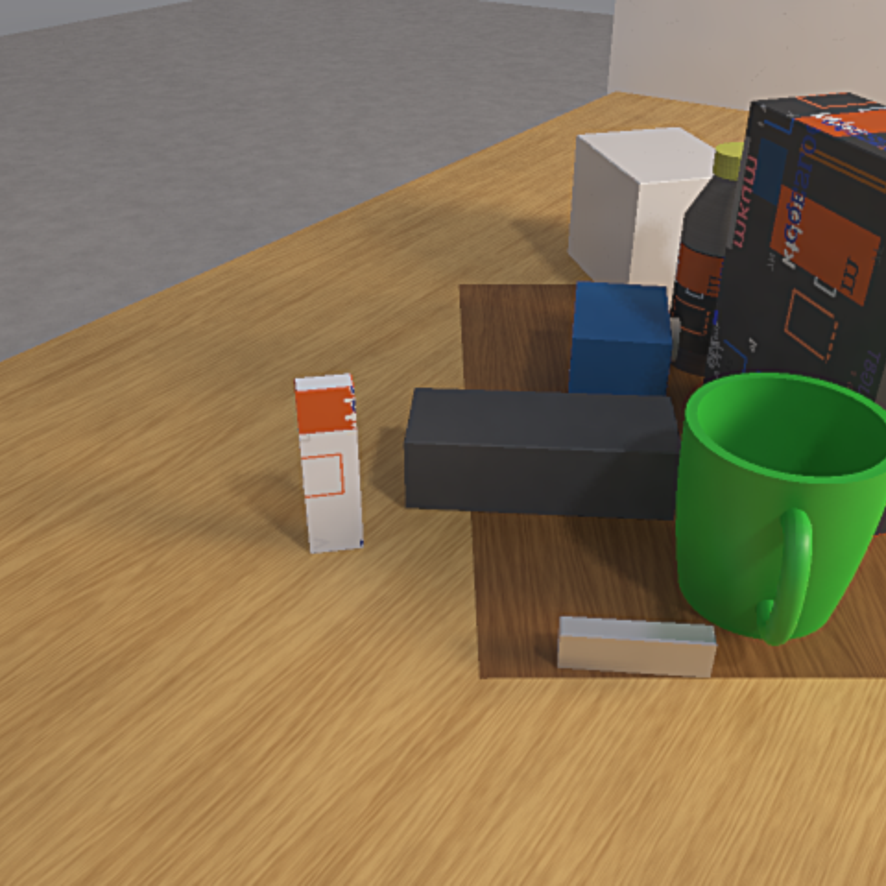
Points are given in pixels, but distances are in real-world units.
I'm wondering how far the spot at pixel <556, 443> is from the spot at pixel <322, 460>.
11.4 cm
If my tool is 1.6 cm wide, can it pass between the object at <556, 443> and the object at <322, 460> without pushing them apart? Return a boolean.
true
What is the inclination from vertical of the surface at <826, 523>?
2°
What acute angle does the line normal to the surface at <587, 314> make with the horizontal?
90°
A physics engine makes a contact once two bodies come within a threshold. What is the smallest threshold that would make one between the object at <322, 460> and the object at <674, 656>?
10.9 cm
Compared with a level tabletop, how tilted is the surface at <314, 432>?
90°
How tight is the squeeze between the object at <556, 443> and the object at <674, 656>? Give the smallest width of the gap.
9.2 cm
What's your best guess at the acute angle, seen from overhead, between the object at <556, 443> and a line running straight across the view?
4°
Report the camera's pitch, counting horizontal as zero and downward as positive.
33°
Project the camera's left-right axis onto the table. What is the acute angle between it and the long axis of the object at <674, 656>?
5°
